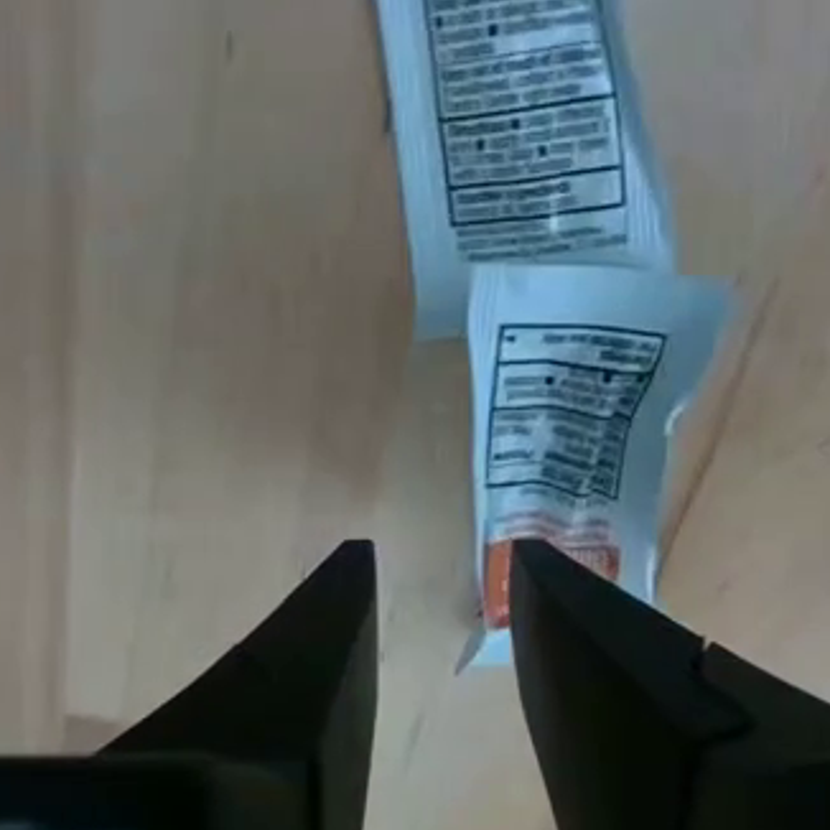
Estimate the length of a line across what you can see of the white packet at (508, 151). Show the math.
Actual size ≈ 2.9 cm
Endpoints: (401, 164), (644, 135)
Size in pixels = √((644 - 401)² + (164 - 135)²) = 245 px
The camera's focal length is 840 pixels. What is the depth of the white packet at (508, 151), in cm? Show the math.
Distance = focal length · actual size / size in pixels = 840 · 2.9 / 245 = 9.9 cm
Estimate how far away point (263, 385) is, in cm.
11.7
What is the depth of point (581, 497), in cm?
11.5
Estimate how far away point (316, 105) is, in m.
0.101
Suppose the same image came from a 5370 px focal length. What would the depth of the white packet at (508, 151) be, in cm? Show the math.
Distance = focal length · actual size / size in pixels = 5370 · 2.9 / 245 = 63.6 cm
